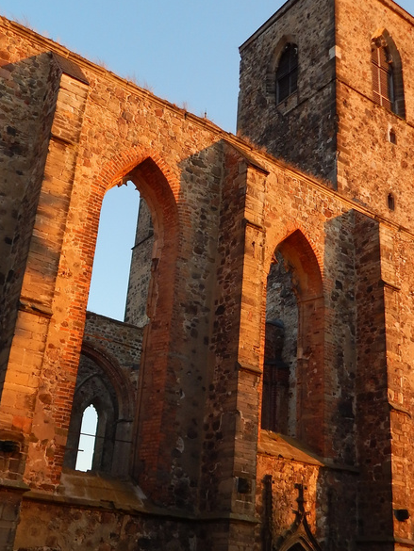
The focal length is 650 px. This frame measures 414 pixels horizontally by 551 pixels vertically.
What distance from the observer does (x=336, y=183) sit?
20170mm

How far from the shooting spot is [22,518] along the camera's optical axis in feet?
32.6

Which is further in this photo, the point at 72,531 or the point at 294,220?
the point at 294,220

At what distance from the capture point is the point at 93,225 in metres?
12.5

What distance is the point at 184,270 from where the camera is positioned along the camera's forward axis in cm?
1369

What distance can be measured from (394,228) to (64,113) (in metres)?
10.7

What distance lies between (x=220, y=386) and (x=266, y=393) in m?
5.44

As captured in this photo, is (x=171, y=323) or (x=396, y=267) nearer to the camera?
(x=171, y=323)

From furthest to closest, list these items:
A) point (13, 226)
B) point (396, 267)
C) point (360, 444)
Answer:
point (396, 267) > point (360, 444) > point (13, 226)

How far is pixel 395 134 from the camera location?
23.3 m

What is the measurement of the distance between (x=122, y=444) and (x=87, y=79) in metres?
11.4

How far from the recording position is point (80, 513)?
1056 cm

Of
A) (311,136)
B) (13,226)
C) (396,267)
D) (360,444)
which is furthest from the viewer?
(311,136)

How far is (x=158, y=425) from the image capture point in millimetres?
12137

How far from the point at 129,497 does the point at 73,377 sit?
93.9 inches

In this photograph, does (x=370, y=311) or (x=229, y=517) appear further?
(x=370, y=311)

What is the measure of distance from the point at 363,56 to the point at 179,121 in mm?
11905

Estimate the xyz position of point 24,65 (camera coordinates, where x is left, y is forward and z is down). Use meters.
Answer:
(3.63, 13.18, -4.16)

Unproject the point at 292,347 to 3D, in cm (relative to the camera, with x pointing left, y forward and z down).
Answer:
(-242, 1823, 203)

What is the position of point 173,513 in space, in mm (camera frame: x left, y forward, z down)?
(595, 11501, 4306)

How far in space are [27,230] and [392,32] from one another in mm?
19885

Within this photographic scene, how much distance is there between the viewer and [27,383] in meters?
9.83

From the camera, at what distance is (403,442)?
14.6 metres
